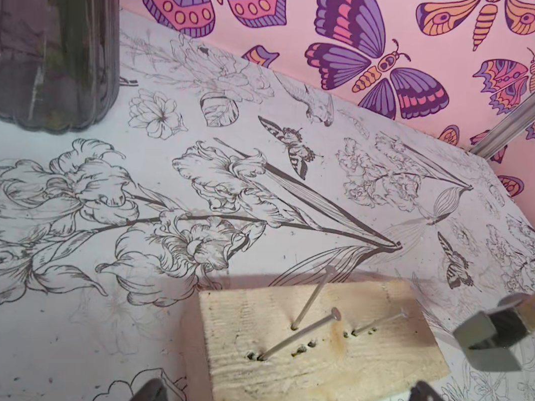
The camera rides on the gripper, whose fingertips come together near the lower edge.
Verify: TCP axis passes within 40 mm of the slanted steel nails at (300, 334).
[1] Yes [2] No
[2]
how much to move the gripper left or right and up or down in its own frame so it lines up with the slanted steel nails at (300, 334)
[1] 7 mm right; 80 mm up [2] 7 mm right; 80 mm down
[2]
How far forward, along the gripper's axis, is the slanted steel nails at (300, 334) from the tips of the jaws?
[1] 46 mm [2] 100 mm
[2]
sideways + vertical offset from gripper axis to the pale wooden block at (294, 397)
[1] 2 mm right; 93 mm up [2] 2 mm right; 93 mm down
[2]
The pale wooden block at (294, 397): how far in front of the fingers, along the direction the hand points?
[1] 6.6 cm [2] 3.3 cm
[1]
